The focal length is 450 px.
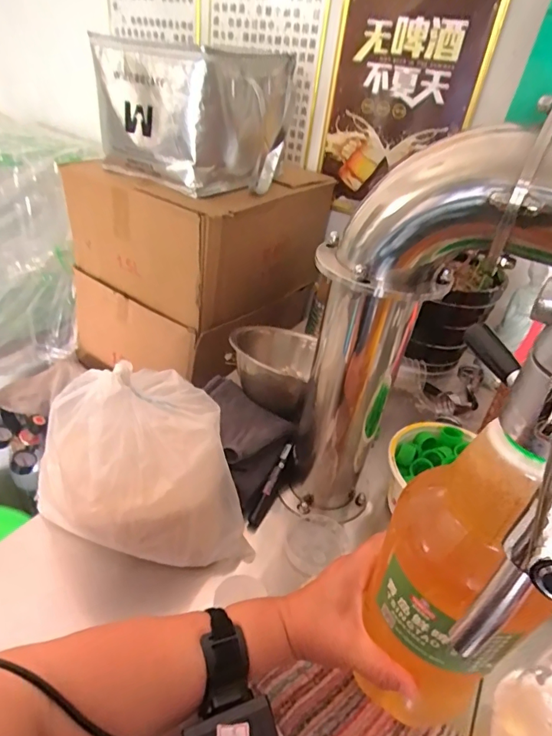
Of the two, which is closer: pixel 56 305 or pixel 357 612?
pixel 357 612

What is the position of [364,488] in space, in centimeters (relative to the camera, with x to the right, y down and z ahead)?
(13.4, 18.2, 67.5)

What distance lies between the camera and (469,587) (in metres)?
0.282

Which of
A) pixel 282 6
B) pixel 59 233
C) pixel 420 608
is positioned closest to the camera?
pixel 420 608

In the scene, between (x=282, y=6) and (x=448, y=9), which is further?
(x=282, y=6)

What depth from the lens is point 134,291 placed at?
3.641 feet

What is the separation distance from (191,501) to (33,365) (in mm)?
975

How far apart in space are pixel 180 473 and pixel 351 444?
9.45 inches

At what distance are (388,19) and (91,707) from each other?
123.0cm

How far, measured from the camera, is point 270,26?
1038 millimetres

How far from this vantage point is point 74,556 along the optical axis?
0.553m

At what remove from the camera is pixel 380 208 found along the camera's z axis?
41.9 centimetres

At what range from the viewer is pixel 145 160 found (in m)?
0.891

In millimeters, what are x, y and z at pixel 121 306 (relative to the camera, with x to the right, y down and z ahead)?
(-371, -148, 1059)

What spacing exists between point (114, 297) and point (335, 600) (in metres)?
0.889

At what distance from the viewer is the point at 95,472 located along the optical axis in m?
0.447

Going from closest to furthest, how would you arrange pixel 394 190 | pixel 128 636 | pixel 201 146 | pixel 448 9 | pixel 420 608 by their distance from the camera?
1. pixel 420 608
2. pixel 128 636
3. pixel 394 190
4. pixel 201 146
5. pixel 448 9

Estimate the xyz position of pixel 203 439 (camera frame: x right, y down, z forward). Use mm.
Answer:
(-83, 81, 505)

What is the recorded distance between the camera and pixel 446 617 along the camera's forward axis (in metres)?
0.290

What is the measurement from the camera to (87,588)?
1.786ft

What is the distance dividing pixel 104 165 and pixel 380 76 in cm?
66.0

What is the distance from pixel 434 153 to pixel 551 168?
0.090 m
